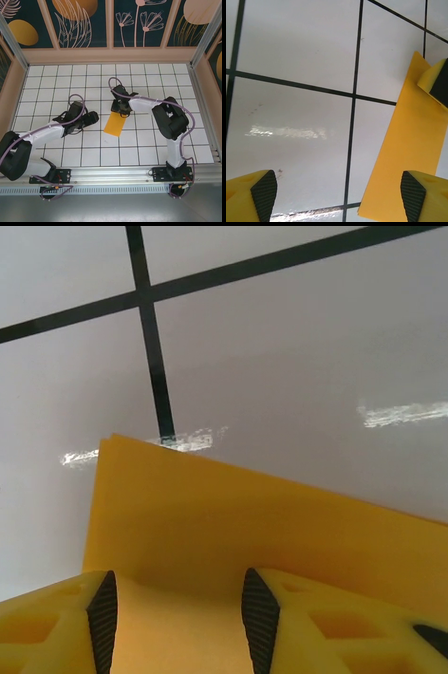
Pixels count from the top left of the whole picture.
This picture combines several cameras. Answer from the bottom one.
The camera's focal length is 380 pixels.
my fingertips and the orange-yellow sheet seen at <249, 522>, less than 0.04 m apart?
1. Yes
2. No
1
